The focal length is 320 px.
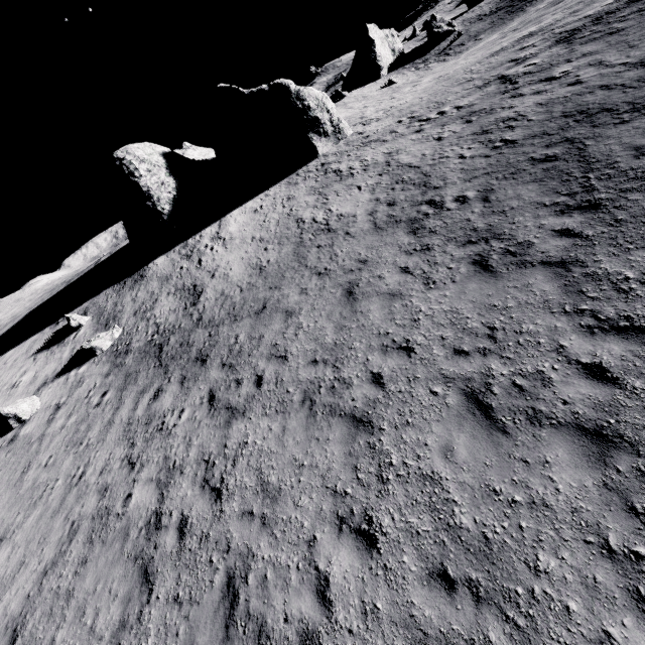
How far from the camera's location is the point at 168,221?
23.9 metres

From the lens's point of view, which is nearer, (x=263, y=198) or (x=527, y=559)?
(x=527, y=559)

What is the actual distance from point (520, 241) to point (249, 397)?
28.8 ft

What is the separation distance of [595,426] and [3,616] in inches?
556

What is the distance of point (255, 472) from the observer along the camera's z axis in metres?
7.77

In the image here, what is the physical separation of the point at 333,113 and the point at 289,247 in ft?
52.8

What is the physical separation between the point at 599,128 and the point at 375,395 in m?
11.0

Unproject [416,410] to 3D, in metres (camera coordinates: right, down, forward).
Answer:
(1.96, 1.84, 6.71)

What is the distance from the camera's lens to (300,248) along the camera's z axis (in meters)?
15.5

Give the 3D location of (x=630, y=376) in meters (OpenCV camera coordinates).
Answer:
(4.90, 0.86, 5.13)

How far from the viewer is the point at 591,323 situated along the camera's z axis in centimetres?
605

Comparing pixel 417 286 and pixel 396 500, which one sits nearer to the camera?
pixel 396 500

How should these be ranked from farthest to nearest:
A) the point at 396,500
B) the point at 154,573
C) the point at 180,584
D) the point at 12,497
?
the point at 12,497
the point at 154,573
the point at 180,584
the point at 396,500

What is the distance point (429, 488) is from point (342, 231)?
1149 cm

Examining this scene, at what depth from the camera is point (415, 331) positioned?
8266 millimetres

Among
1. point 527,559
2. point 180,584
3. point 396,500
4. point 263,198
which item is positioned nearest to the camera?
point 527,559

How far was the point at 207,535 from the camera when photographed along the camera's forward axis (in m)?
7.19

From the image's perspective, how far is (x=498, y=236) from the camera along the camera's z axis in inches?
359

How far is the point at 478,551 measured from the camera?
4.64m

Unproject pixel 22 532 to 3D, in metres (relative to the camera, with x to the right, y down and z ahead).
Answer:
(-9.53, 6.68, 10.25)

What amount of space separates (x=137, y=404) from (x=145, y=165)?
59.7ft

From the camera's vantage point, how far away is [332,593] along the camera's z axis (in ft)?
17.1

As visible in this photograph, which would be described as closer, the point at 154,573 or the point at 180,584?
the point at 180,584
